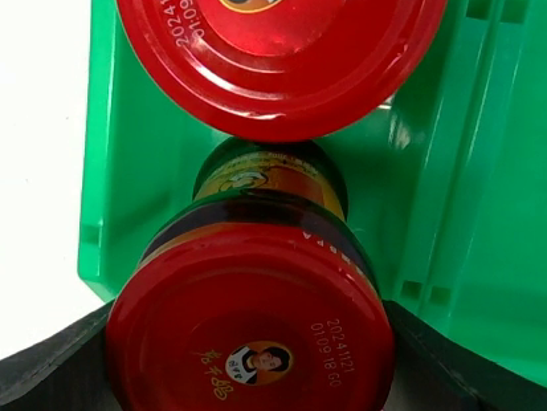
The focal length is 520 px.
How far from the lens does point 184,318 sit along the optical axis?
0.349 feet

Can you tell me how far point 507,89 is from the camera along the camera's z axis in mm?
156

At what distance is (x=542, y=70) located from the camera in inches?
8.80

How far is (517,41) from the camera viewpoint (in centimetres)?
15.4

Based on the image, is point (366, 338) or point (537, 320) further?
point (537, 320)

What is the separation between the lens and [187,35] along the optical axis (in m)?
0.105

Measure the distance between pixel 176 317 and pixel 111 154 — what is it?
0.086 meters

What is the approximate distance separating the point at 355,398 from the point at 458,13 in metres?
0.113

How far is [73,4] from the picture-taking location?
24.1 centimetres

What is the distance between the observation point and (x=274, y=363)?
10.8 cm

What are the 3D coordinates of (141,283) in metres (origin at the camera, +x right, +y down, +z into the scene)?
(-0.027, 0.016, 0.106)

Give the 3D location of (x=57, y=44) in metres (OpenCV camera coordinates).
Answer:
(-0.100, -0.074, 0.246)

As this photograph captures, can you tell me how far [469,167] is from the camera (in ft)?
0.527

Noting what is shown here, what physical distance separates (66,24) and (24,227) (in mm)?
102

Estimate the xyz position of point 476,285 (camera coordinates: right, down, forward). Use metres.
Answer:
(0.097, 0.038, 0.244)

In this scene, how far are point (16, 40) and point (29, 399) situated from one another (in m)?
0.216

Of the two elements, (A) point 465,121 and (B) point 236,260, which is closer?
(B) point 236,260

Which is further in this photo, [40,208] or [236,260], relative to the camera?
[40,208]

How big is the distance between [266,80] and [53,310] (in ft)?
0.724

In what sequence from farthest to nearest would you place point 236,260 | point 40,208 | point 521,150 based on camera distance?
point 40,208 → point 521,150 → point 236,260

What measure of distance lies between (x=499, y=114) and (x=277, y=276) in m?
0.097

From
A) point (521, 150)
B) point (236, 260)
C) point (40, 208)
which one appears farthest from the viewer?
point (40, 208)

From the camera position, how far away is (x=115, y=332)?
10.9 cm
